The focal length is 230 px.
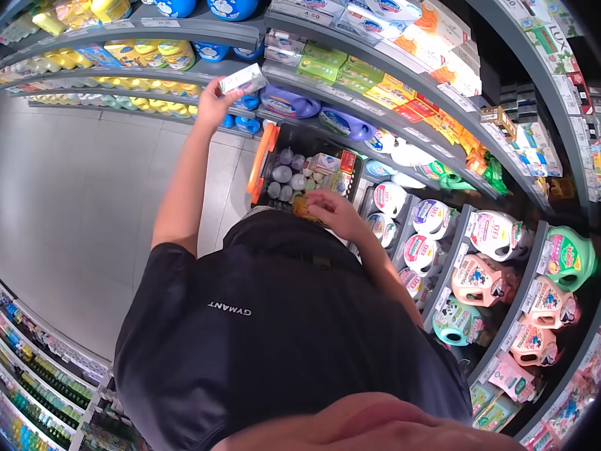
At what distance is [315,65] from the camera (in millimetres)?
479

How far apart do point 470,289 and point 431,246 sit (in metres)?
0.330

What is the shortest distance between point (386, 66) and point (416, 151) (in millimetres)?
694

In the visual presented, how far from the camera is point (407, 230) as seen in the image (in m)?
1.138

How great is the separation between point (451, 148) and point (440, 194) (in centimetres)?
70.9

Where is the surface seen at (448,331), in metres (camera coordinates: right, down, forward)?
(0.609, 0.429, 0.730)

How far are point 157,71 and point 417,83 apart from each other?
0.800 m

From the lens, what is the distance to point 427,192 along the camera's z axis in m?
1.356

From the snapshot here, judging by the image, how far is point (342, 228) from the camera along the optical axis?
452mm

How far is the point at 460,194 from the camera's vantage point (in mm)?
1122

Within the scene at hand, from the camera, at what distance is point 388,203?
1.367 metres

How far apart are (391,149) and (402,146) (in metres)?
0.059

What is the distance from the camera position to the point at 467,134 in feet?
2.002

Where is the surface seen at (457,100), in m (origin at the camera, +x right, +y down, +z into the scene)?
(0.328, -0.254, 0.340)

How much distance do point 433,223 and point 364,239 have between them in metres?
0.751

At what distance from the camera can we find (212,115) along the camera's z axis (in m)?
0.405

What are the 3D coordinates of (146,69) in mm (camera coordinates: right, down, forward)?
(-532, -552, 534)

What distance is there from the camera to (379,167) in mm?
1324
